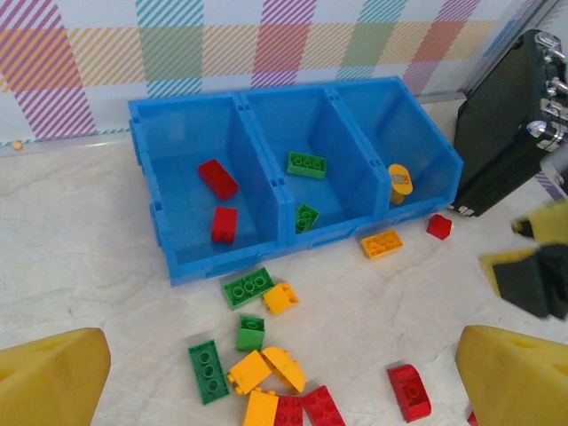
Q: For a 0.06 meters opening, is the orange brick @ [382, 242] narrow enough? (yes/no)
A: Yes
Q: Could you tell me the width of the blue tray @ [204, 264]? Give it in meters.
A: 0.249 meters
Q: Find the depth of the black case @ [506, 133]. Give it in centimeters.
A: 51.3 centimeters
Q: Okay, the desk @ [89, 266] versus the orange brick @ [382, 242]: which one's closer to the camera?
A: The desk
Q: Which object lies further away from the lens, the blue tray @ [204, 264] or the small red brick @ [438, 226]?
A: The small red brick
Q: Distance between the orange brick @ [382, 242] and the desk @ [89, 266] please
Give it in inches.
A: 16.4 inches
